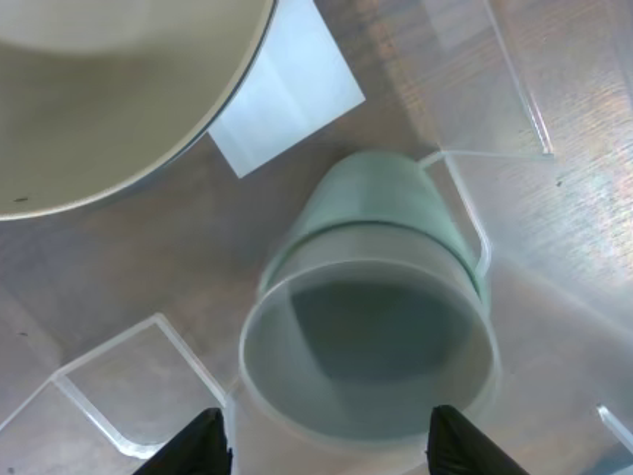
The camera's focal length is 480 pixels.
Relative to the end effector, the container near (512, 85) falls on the right.
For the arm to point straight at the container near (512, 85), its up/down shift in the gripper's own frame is 1.9 in up.
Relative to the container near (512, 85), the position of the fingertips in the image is lower.
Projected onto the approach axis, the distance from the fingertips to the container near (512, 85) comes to 7.1 in.
